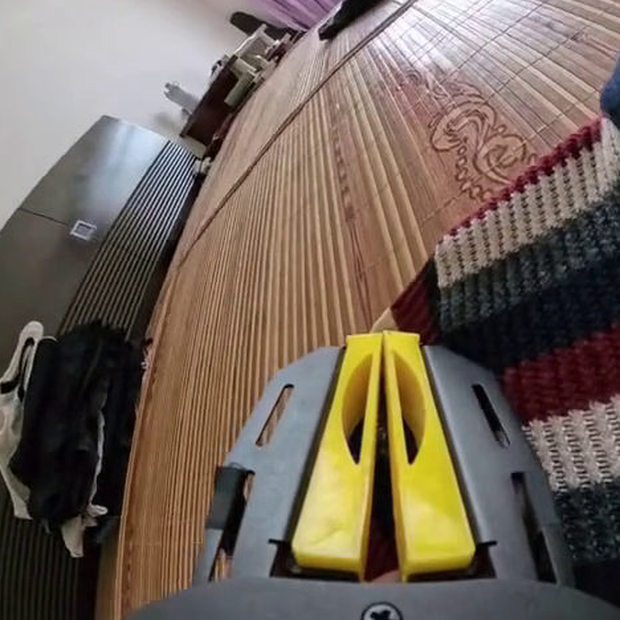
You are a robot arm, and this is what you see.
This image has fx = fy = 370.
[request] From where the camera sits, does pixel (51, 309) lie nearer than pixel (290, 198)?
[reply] Nope.
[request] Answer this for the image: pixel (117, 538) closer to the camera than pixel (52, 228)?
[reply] Yep.
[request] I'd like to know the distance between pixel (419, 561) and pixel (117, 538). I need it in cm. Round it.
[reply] ~70 cm.
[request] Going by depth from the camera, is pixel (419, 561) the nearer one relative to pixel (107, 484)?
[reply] Yep.
